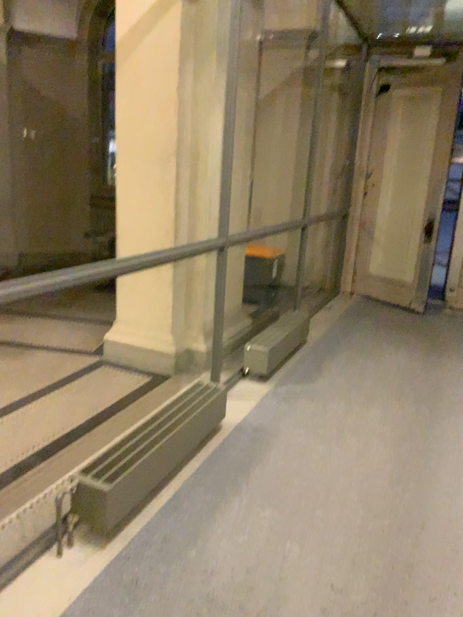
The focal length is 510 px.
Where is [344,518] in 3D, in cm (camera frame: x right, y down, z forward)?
(57, 109, 257)

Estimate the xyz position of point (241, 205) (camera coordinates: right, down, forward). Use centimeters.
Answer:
(10, -90, 473)

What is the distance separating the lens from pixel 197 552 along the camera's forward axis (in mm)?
2275

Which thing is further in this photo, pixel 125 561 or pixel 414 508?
pixel 414 508

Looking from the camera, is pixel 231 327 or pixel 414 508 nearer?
pixel 414 508

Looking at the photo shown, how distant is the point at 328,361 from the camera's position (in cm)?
480

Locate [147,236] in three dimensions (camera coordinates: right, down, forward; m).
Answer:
(-0.66, -0.52, 4.03)

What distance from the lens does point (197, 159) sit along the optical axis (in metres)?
3.90

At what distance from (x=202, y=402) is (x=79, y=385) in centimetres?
135

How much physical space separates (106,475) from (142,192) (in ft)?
7.57

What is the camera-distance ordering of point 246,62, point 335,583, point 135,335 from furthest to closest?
point 246,62
point 135,335
point 335,583

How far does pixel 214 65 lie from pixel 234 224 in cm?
139

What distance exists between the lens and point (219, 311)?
350cm

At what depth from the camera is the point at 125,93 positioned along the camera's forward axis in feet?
12.4

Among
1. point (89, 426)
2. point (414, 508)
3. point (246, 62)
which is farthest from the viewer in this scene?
point (246, 62)

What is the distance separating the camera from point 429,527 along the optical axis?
254 centimetres

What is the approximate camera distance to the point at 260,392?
403 cm

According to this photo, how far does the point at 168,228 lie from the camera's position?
4.02 metres

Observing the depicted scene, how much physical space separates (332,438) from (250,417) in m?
0.59

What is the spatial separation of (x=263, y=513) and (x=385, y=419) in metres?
1.49

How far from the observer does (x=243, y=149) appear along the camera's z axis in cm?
465

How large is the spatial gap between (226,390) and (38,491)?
152 cm
